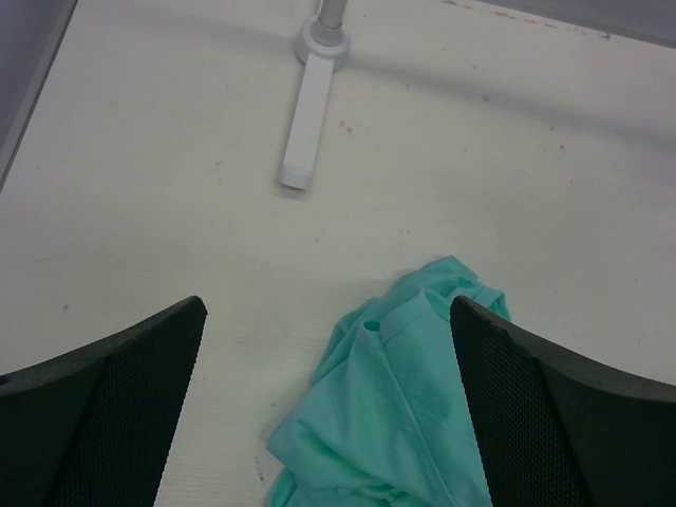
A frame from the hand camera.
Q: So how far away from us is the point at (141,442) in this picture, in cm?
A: 10.3 cm
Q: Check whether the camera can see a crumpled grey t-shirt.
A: no
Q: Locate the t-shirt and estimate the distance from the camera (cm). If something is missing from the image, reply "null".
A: (378,391), 29.3 cm
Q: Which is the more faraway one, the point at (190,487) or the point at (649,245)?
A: the point at (649,245)
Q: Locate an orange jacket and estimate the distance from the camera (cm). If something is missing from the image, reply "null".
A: null
